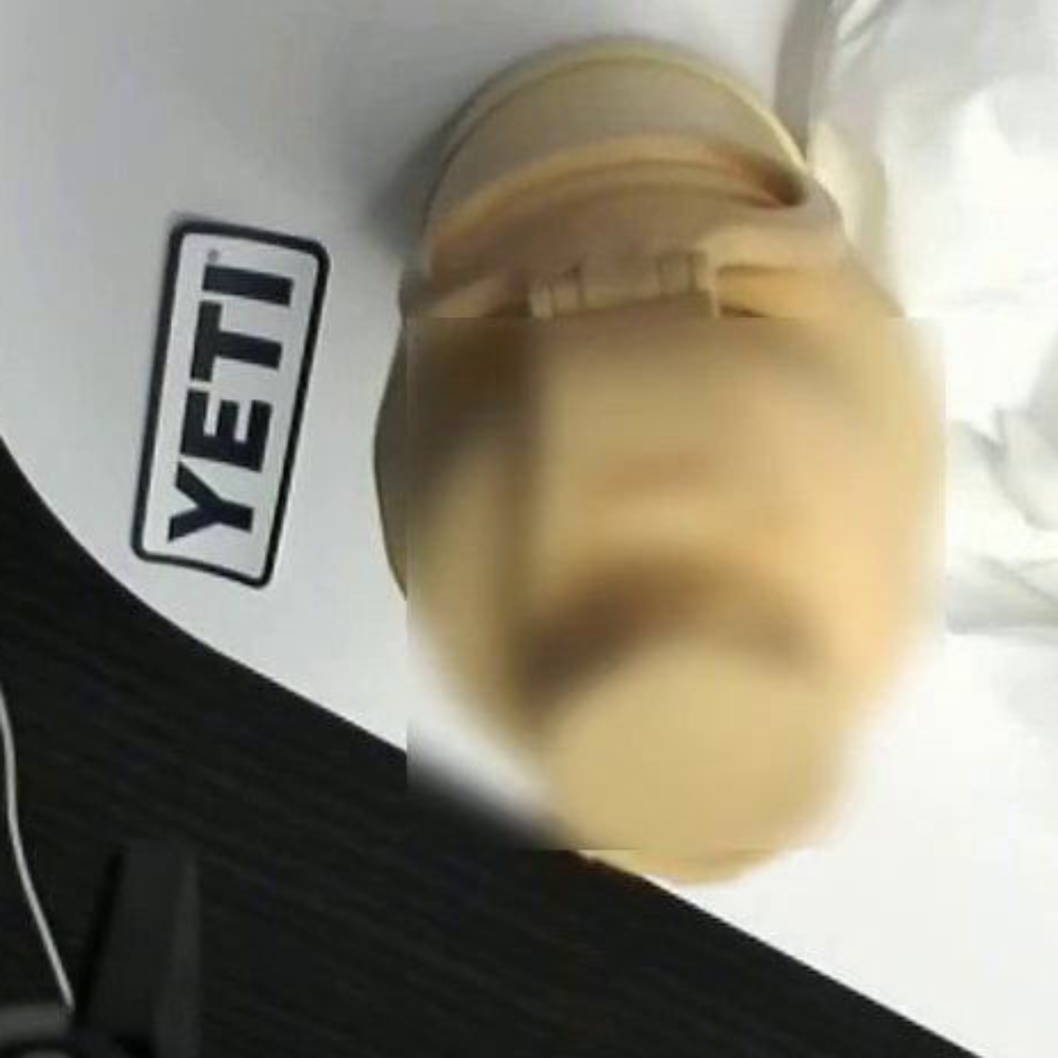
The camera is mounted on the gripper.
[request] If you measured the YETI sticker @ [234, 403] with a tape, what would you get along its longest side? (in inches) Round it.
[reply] 4 inches
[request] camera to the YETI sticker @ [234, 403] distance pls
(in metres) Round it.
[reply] 0.47 metres
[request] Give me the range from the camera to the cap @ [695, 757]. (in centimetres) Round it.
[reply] 21 centimetres
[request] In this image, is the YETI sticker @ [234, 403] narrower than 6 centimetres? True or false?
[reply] True
